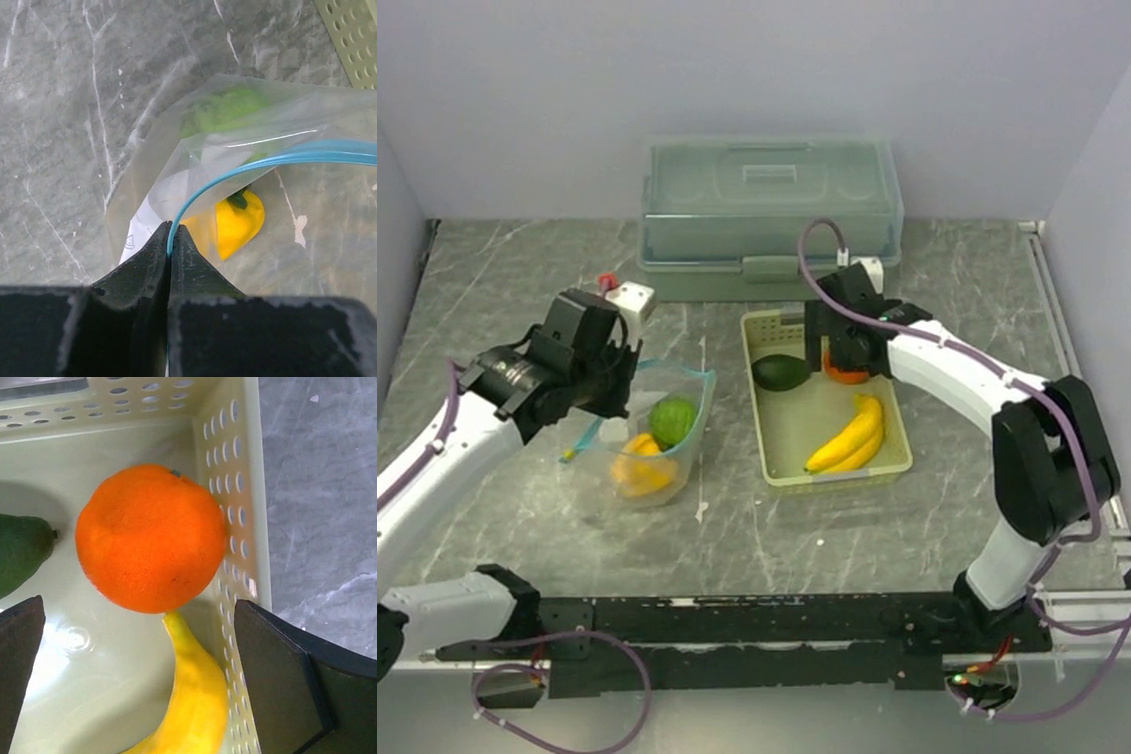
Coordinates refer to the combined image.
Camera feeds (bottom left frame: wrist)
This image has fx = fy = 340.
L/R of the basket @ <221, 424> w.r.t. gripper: right
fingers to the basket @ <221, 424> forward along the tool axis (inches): 3.0
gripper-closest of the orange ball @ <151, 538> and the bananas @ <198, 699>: orange ball
